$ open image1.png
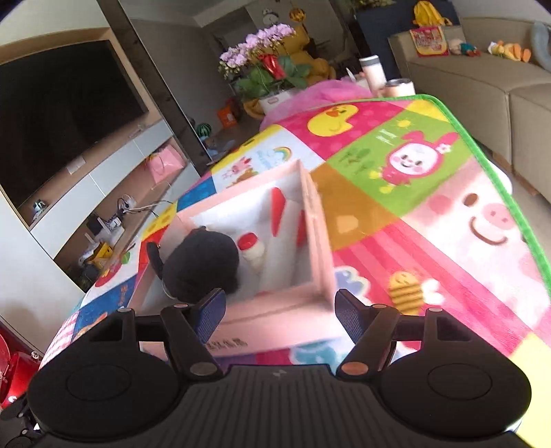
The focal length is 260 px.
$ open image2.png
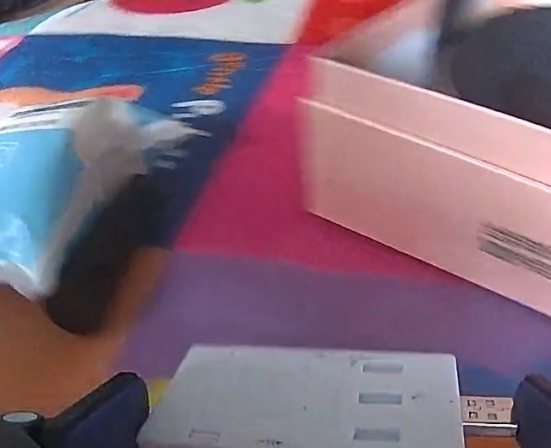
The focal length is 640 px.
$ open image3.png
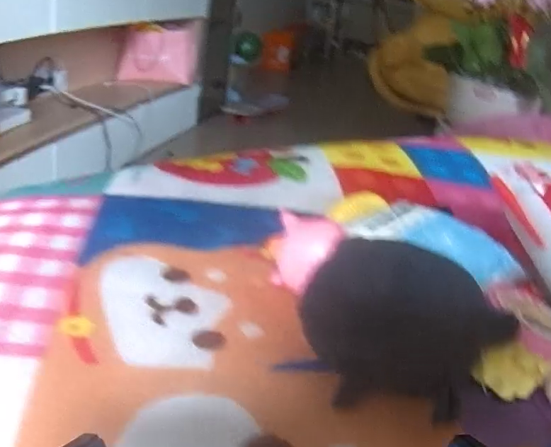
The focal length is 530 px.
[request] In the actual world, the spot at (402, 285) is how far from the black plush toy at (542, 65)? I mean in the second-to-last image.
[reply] Close to 0.10 m.
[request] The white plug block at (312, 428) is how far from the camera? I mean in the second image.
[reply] 0.12 m or so.
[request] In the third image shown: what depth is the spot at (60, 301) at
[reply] Roughly 0.27 m.
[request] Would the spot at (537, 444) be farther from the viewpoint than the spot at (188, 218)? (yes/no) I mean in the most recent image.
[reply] no
